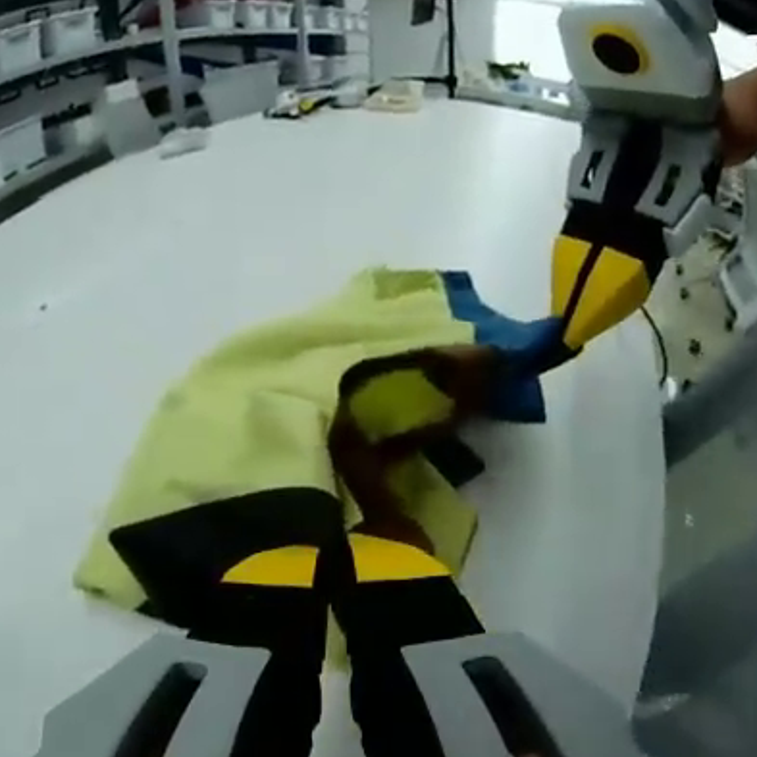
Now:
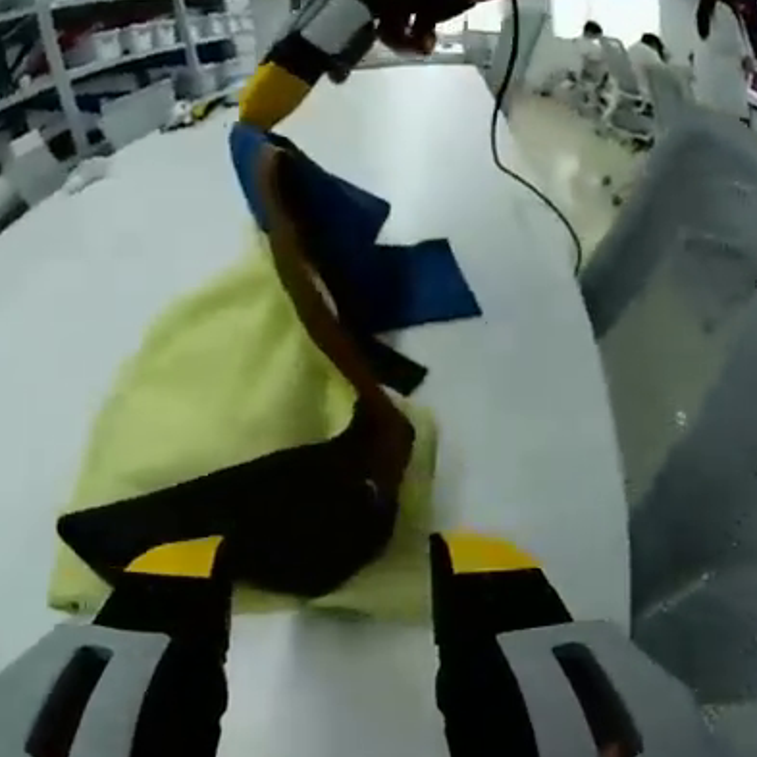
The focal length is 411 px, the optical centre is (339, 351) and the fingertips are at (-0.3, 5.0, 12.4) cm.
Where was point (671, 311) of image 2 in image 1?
[736, 460]
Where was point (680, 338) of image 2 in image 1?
[738, 485]
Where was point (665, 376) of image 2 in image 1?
[711, 516]
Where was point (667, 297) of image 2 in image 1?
[736, 448]
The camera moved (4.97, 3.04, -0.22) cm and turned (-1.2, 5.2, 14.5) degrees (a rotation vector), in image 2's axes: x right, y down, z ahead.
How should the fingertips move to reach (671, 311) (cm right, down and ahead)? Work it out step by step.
In image 1: (736, 460)
Lens distortion: too large to triangulate
Depth by eye ≈ 17.9 cm
Right of the camera ≈ 19.2 cm
Down from the camera ≈ -2.3 cm
Offset = (right, down, depth) - fingertips = (19.2, -2.3, 17.9) - (-0.3, 5.0, 12.4) = (19.5, -7.3, 5.5) cm
Would the fingertips close on that exact spot? no
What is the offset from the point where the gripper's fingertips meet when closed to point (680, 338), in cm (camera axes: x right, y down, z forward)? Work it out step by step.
In image 1: (738, 485)
Lens distortion: too large to triangulate
Depth by eye ≈ 16.5 cm
Right of the camera ≈ 18.5 cm
Down from the camera ≈ -0.7 cm
Offset = (right, down, depth) - fingertips = (18.5, -0.7, 16.5) - (-0.3, 5.0, 12.4) = (18.8, -5.7, 4.1) cm
Would the fingertips close on that exact spot? no
